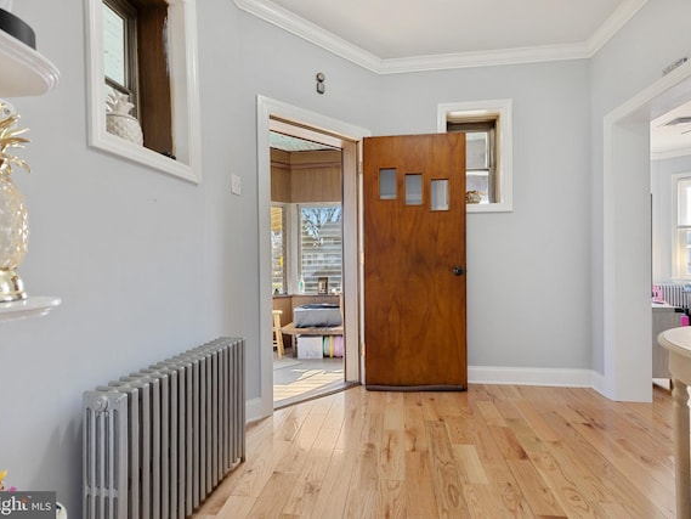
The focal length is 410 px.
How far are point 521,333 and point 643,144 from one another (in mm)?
1594

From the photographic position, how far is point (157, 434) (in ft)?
4.34

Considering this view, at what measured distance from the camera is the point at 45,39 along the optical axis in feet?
3.91

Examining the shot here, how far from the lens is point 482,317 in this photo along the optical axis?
10.8ft

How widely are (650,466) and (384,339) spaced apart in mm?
1785

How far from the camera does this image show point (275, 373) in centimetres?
400

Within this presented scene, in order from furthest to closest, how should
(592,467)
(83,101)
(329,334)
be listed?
1. (329,334)
2. (592,467)
3. (83,101)

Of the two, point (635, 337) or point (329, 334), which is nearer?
point (635, 337)

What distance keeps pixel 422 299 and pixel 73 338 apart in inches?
93.9

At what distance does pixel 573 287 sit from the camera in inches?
124

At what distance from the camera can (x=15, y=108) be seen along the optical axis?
1090mm

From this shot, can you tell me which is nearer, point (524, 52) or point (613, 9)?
point (613, 9)

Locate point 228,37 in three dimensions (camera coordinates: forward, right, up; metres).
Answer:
(2.40, -0.67, 1.28)

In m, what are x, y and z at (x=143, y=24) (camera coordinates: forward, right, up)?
(1.96, -0.94, 1.10)

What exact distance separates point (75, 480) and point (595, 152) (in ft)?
11.5

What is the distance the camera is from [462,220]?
123 inches

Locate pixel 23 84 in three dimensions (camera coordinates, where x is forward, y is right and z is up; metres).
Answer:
(0.74, -0.56, 0.31)

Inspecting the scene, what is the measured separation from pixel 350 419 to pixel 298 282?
3.22 metres

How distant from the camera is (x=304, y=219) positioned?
575 centimetres

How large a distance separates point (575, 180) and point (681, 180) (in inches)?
173

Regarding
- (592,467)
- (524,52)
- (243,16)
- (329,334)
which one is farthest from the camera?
(329,334)

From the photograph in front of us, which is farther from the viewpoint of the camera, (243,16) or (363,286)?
(363,286)

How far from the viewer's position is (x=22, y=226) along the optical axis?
80 centimetres
